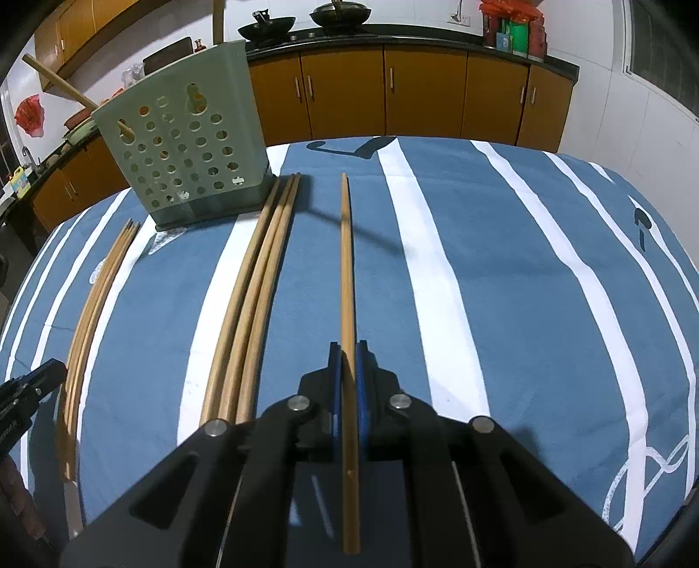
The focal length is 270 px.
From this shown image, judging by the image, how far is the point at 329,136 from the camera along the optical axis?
123.9cm

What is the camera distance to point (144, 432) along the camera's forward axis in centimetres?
10.6

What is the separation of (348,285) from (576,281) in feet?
0.567

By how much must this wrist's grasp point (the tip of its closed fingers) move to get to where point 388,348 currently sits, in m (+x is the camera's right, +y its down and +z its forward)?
(0.020, -0.004, 0.006)

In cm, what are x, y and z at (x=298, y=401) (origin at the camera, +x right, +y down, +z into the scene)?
(-1.5, 3.6, 7.7)

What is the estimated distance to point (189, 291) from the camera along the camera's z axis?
16.8 cm

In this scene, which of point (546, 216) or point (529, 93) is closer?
point (546, 216)

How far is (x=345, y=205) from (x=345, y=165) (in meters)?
0.077

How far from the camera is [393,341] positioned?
13.6cm

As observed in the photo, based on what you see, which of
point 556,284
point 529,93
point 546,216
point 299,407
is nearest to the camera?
point 299,407

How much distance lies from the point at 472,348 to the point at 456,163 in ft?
0.703

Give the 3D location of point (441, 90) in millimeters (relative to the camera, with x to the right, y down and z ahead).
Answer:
(469, -967, 1014)

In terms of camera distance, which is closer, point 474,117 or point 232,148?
point 232,148

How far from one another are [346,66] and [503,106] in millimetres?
862

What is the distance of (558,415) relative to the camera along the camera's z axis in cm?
9.8

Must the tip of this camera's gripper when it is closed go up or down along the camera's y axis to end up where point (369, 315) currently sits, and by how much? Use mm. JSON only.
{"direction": "up", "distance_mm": 20}

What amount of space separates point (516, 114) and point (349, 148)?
4.785ft

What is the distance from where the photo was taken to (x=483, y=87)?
965mm

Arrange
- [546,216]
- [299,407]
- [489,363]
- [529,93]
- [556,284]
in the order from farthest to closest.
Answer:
[529,93]
[546,216]
[556,284]
[489,363]
[299,407]

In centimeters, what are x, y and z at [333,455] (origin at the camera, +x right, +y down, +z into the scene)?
(-0.4, 4.6, 6.2)

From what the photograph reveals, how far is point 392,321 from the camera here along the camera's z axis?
14.4 centimetres

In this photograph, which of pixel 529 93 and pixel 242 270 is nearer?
pixel 242 270

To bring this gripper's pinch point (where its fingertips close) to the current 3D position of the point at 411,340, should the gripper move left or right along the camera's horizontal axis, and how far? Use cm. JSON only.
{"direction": "right", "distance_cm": 3.3}

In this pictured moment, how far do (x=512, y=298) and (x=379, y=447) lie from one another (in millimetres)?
131

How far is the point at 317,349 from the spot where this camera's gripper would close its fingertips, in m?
0.019

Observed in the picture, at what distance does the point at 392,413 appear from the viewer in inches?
2.88

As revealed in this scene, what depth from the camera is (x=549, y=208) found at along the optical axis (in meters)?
0.205
